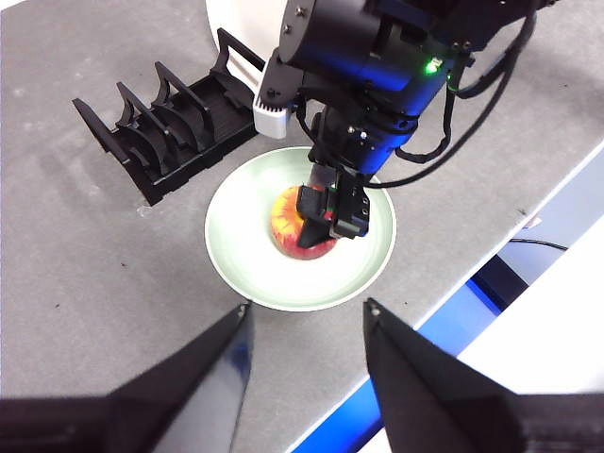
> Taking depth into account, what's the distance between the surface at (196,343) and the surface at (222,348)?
approx. 0.7cm
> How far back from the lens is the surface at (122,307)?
approx. 43.7cm
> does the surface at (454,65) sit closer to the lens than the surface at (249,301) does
yep
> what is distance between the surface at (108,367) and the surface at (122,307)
approx. 5.9cm
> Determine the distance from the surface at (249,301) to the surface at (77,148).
approx. 30.8cm
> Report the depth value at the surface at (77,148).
approx. 53.9cm
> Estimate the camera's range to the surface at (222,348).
approx. 9.7cm
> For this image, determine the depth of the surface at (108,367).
approx. 40.8cm
